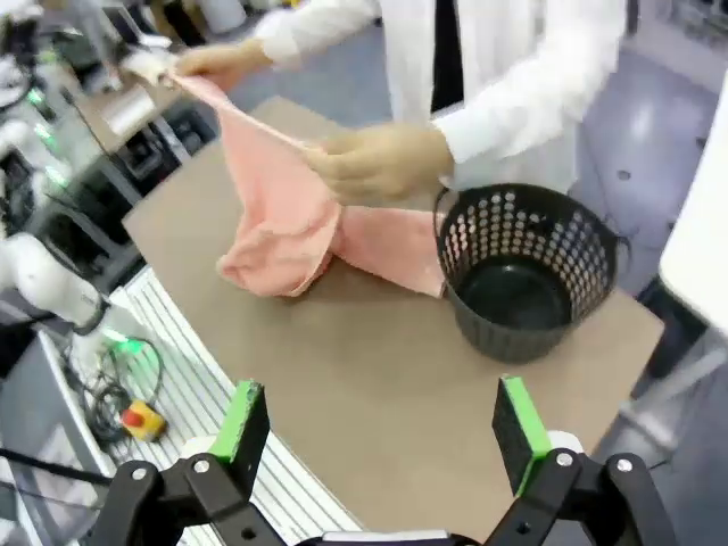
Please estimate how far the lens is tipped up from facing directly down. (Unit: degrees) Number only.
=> 33
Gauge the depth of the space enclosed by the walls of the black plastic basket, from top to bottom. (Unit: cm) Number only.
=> 19.2
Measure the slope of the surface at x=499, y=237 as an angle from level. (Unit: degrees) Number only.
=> 81
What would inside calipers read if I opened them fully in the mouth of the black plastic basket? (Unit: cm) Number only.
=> 23.1
